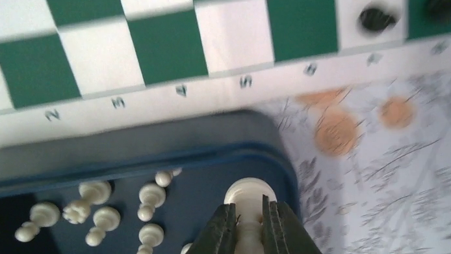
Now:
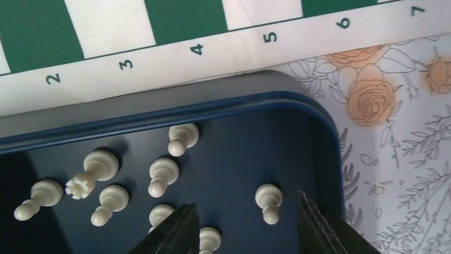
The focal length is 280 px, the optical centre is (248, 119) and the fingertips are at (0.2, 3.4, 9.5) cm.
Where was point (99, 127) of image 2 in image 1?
[94, 172]
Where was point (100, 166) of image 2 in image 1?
[94, 192]
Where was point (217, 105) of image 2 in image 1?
[196, 154]
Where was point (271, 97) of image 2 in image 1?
[240, 148]
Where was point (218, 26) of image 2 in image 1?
[200, 70]
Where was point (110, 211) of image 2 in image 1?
[103, 231]
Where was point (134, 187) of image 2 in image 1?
[125, 208]
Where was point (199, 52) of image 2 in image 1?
[184, 94]
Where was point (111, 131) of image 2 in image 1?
[104, 176]
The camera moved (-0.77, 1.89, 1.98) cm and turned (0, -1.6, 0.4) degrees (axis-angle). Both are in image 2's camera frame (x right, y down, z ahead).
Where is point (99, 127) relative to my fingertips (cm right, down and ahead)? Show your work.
Match in image 1: (94, 172)
Lens distortion: small
Corrected for the turn = (94, 172) rotated by (0, 1.6, -0.4) degrees = (104, 172)
Shift in y = 172 - 127 = 45 px
Pixels from centre = 172 - 119 = 53 px
Depth = (focal length * move down - pixels from centre * move ahead) / shift = (280 * 1.89 - 53 * 1.98) / 45 = (529.2 - 104.94) / 45 = 424.26 / 45 = 9.4 cm
Right of the camera = (x - centre x) * depth / focal length = (99 - 248) * 9.4 / 280 = -5.0 cm
Down from the camera = (y - centre y) * depth / focal length = (127 - 119) * 9.4 / 280 = 0.3 cm
Offset = (right, down, depth) - fingertips = (-5.0, 0.3, 9.4) - (0.2, 3.4, 9.5) = (-5.2, -3.1, -0.1) cm
Between the fingers? no
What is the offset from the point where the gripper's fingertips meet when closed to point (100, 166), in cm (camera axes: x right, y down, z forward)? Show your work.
Match in image 1: (94, 192)
Lens distortion: small
Corrected for the turn = (94, 192) rotated by (0, 1.6, -0.4) degrees = (105, 192)
Shift in y = 192 - 166 = 26 px
Pixels from centre = 192 - 119 = 73 px
Depth = (focal length * move down - pixels from centre * move ahead) / shift = (280 * 1.89 - 73 * 1.98) / 26 = (529.2 - 144.54) / 26 = 384.66 / 26 = 14.8 cm
Right of the camera = (x - centre x) * depth / focal length = (100 - 248) * 14.8 / 280 = -7.8 cm
Down from the camera = (y - centre y) * depth / focal length = (166 - 119) * 14.8 / 280 = 2.5 cm
Offset = (right, down, depth) - fingertips = (-7.8, 2.5, 14.8) - (0.2, 3.4, 9.5) = (-8.0, -0.9, 5.3) cm
Between the fingers? no
